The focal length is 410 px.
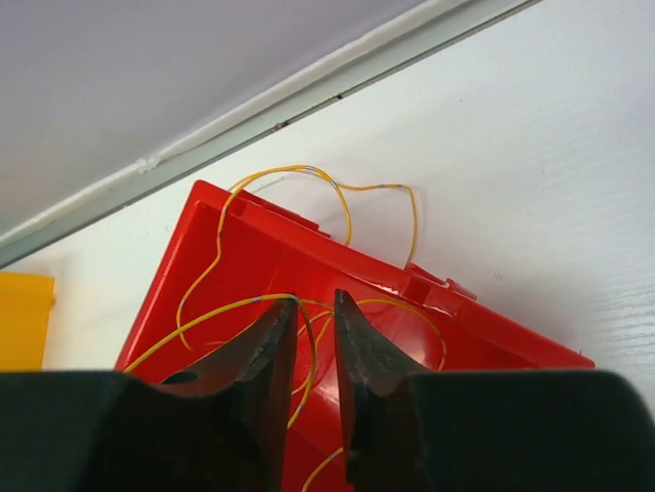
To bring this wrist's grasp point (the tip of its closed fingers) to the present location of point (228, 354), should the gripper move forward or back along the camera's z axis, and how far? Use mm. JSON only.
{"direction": "back", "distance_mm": 61}

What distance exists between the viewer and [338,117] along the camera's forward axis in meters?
0.27

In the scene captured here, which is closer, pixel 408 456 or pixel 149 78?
pixel 408 456

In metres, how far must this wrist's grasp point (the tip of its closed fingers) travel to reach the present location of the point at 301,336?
0.10

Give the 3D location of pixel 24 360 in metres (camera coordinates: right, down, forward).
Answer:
(-0.282, 0.103, 0.369)

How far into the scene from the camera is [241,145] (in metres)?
0.32

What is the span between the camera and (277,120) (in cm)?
30.3

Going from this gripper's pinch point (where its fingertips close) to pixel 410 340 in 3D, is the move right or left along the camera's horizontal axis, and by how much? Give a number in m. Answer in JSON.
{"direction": "right", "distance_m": 0.048}

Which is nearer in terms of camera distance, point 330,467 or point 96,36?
point 330,467

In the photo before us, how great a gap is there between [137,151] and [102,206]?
79mm

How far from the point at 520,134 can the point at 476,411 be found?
0.21 m

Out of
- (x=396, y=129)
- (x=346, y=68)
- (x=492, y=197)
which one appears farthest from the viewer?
(x=346, y=68)

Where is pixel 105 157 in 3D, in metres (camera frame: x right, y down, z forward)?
(-0.204, -0.083, 0.366)

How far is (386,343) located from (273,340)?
0.03 metres

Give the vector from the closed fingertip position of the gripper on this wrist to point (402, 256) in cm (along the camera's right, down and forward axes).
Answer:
(4.6, -1.5, 7.5)

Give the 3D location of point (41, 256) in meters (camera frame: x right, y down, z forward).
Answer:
(-0.302, 0.008, 0.420)

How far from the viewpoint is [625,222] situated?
0.18 m

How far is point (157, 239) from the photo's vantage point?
0.33 metres

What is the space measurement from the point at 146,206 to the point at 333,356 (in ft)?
0.72

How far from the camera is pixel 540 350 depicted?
0.429ft

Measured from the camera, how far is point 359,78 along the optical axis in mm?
271

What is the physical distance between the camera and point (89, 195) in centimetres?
41.0

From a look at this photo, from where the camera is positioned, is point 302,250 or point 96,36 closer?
point 302,250

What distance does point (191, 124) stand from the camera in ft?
1.11

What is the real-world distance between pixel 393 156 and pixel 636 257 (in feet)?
0.42

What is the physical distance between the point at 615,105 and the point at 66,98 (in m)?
0.34

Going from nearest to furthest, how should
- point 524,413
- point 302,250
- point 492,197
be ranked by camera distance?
point 524,413
point 302,250
point 492,197
